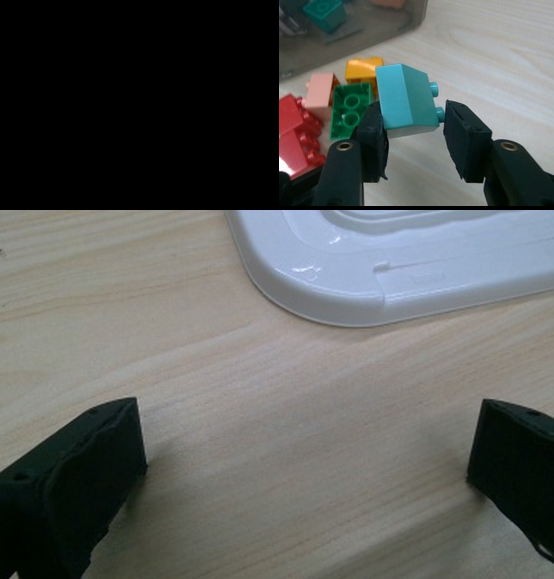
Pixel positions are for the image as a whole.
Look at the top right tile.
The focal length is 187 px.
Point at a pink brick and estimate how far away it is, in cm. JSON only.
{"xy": [321, 90], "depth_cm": 15.1}
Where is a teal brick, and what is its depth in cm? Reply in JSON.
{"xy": [407, 99], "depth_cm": 8.5}
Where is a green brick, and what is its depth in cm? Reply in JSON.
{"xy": [351, 109], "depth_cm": 15.2}
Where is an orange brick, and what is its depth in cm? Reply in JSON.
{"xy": [362, 69], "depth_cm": 15.7}
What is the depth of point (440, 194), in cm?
13.9
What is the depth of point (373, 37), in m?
0.193
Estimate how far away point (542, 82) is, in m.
0.175
